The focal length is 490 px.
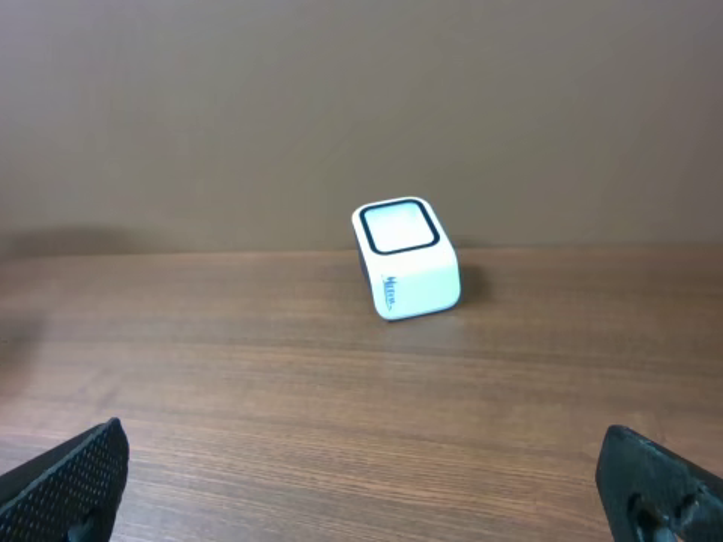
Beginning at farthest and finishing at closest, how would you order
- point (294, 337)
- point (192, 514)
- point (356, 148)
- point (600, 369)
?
point (356, 148) → point (294, 337) → point (600, 369) → point (192, 514)

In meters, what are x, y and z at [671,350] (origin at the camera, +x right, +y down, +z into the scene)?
(0.254, 0.065, 0.397)

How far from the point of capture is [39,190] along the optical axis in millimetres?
789

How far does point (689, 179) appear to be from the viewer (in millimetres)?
527

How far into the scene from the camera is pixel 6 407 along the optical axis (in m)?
0.456

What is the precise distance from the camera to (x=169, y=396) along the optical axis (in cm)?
43.7

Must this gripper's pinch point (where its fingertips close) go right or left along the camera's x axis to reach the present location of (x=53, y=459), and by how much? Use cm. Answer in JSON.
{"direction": "left", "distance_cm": 4.7}

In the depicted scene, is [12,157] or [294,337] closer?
[294,337]

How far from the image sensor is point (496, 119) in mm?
551

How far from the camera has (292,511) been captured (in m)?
0.310

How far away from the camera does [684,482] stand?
2.78 inches

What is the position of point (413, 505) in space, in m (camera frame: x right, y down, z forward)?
(0.032, 0.145, 0.301)

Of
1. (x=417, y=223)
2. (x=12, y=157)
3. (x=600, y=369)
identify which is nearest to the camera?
(x=600, y=369)

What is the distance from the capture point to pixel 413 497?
307 mm

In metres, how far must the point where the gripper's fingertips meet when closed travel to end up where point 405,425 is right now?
0.282

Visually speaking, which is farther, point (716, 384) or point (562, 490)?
point (716, 384)

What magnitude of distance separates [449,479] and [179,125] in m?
0.570

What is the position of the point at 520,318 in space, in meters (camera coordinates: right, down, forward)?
(0.154, 0.046, 0.472)

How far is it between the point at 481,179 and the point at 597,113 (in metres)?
0.141

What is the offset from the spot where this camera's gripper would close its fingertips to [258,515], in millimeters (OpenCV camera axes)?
(-66, 121, 215)

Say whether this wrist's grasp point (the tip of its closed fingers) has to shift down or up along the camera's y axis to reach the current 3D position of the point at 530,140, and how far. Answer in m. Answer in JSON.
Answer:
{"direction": "up", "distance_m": 0.182}

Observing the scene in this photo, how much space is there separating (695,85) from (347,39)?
1.200 feet

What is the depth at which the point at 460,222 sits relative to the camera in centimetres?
62.1

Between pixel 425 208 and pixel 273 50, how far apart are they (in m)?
0.265

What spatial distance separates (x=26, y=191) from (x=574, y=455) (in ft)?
2.884

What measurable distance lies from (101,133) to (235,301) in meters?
0.347
